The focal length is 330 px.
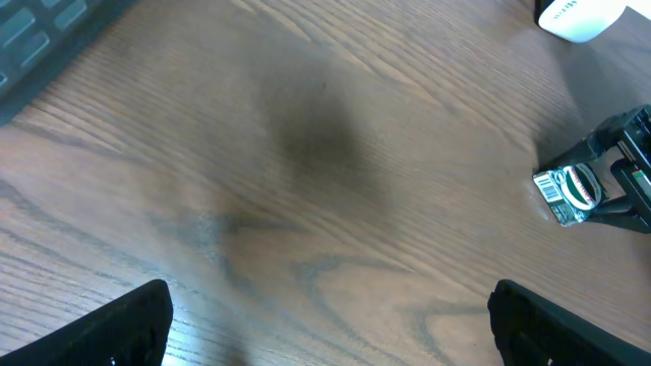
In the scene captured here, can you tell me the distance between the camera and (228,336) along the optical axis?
250mm

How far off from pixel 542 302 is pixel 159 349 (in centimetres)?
10.1

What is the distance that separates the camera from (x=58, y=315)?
22.3cm

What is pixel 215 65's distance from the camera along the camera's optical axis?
297 mm

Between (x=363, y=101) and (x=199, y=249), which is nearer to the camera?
(x=199, y=249)

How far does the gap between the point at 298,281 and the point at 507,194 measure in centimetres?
24.3

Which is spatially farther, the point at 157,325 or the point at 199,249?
the point at 199,249

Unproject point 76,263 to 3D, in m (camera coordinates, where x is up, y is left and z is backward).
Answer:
(-0.057, 0.179, -0.233)

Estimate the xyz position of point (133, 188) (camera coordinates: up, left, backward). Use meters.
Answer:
(-0.004, 0.151, -0.254)

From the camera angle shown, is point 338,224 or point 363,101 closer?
point 338,224

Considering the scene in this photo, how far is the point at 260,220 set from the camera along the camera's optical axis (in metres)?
0.276

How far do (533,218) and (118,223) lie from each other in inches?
15.70

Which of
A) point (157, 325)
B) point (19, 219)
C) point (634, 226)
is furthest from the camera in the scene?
point (634, 226)

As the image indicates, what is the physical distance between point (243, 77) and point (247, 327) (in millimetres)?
214

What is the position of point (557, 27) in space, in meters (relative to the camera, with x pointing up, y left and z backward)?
(0.203, -0.300, -0.427)

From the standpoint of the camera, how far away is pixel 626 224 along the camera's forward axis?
313 mm

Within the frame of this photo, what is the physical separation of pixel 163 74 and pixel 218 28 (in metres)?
0.068

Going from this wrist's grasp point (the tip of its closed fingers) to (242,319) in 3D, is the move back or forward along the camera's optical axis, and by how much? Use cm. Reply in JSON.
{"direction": "forward", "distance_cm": 16.0}

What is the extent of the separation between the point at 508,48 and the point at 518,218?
21.6 centimetres

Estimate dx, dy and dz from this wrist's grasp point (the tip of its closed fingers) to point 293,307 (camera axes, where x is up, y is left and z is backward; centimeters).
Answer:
(-6.7, 2.7, -17.3)

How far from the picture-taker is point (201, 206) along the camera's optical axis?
266mm

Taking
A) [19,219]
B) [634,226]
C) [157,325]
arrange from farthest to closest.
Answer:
[634,226] → [19,219] → [157,325]

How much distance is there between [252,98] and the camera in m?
0.299

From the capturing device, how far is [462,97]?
37.0 centimetres

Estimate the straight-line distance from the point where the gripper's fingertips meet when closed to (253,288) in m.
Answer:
0.184

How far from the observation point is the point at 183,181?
266mm

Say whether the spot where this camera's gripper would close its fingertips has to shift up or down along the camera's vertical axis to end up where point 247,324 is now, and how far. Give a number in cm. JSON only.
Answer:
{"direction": "down", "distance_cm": 7.6}
